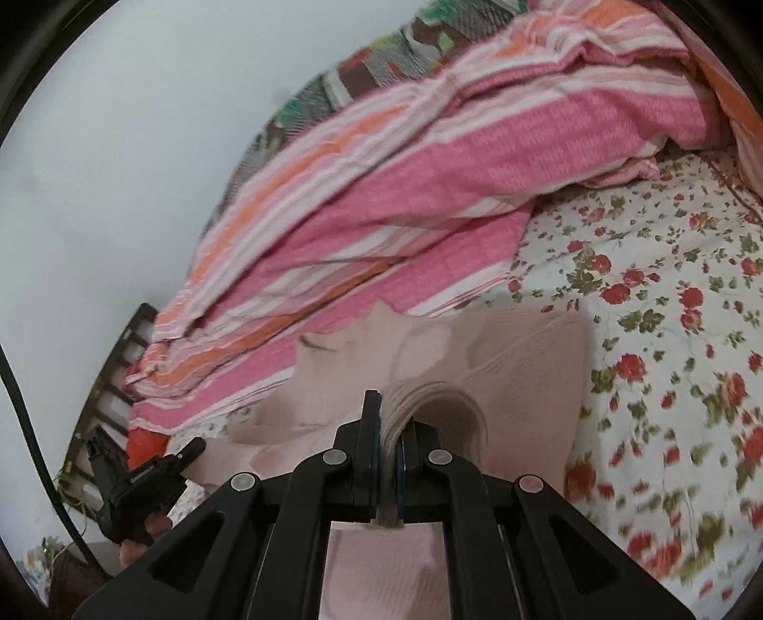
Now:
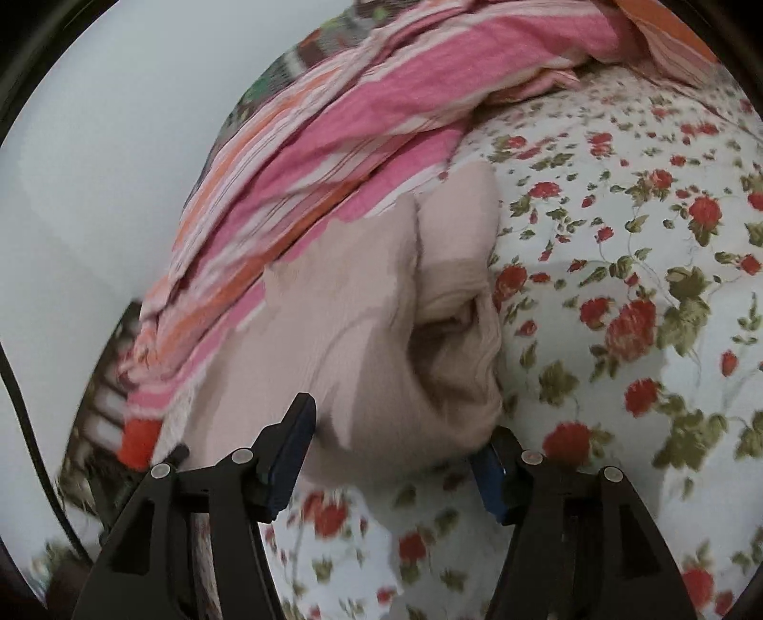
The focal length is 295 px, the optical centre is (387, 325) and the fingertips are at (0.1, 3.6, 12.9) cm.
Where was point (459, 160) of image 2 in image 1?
[531, 264]
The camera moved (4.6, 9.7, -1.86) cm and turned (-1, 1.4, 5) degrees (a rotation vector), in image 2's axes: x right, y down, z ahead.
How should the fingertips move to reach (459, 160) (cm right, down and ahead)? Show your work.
Same point in image 1: (531, 264)
Lens distortion: too large to triangulate
Depth ≈ 26.3 cm
Right of the camera ≈ 7.5 cm
Down from the camera ≈ -16.9 cm
From the fingertips = (right, down, depth) - fingertips = (7.5, -16.9, 26.3) - (0.1, 3.6, 12.9) = (7.4, -20.5, 13.4) cm
Between the fingers? no
